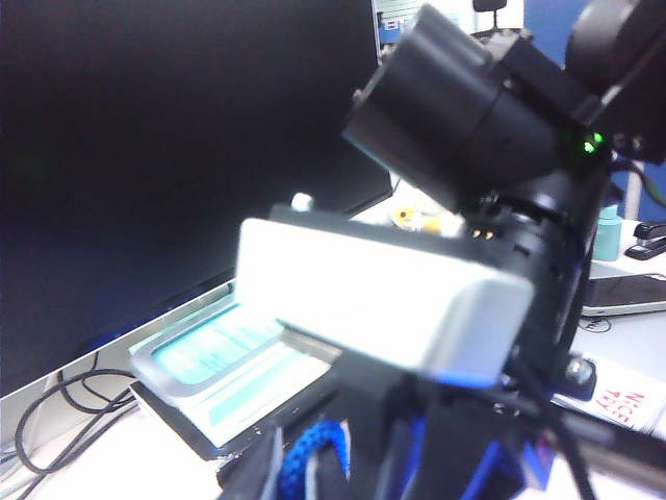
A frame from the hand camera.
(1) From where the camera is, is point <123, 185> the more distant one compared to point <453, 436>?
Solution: Yep
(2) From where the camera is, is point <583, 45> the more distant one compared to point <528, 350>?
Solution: Yep
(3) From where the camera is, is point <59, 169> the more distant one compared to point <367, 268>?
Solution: Yep
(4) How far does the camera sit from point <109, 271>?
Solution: 16.9 inches, roughly.
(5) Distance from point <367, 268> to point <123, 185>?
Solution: approx 14.9 inches
